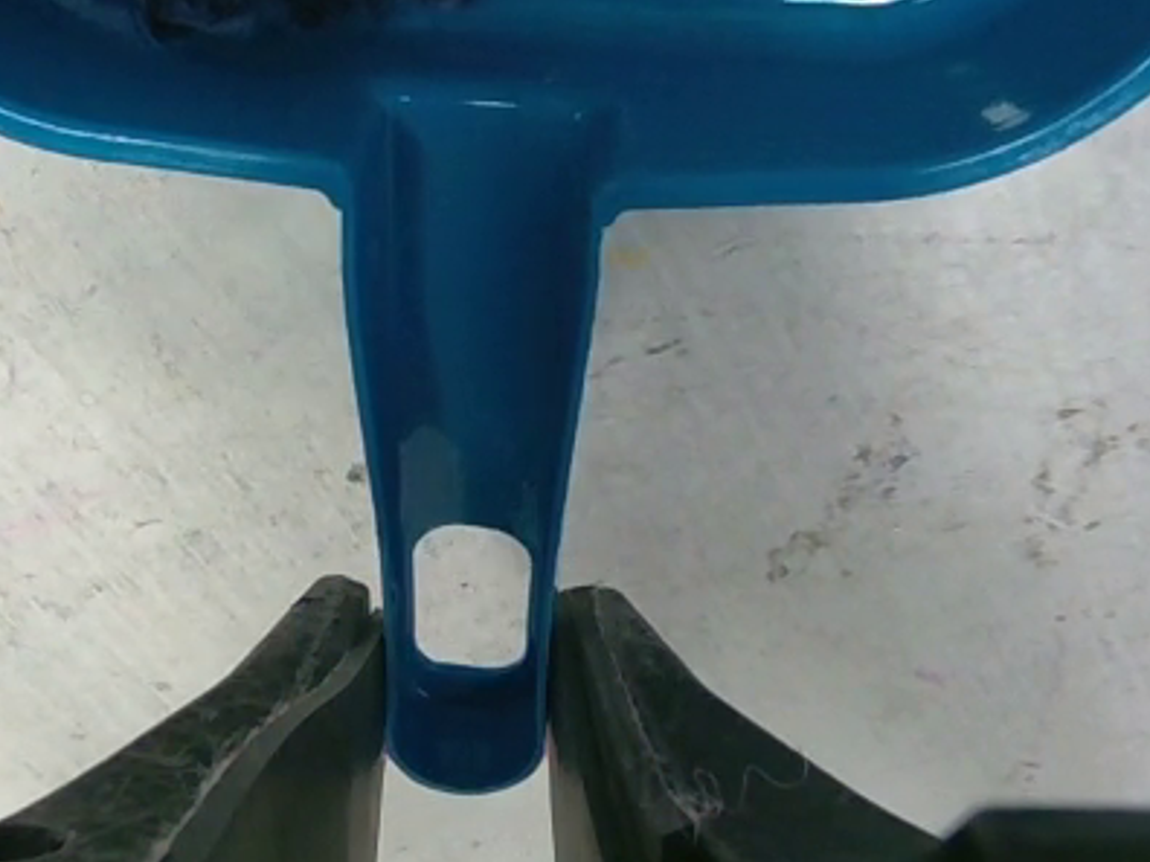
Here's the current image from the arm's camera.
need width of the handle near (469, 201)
Roughly 0.8 in.

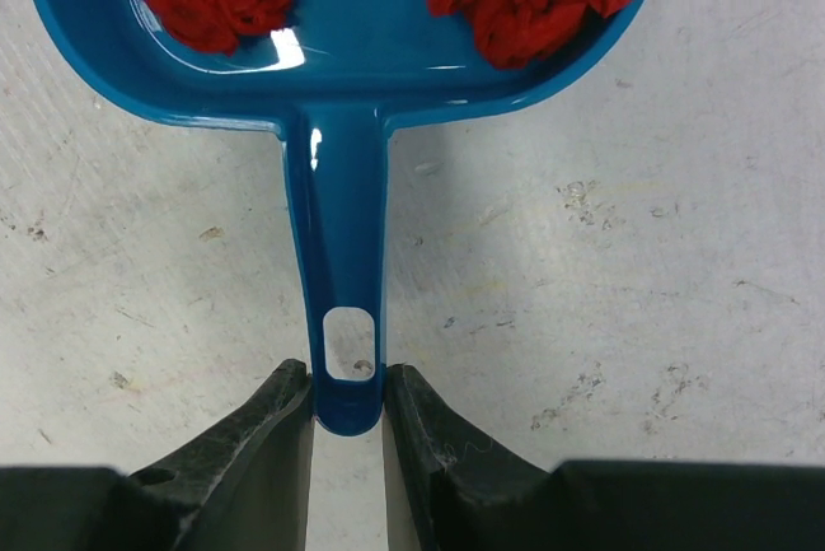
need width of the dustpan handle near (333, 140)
Roughly 0.8 in.

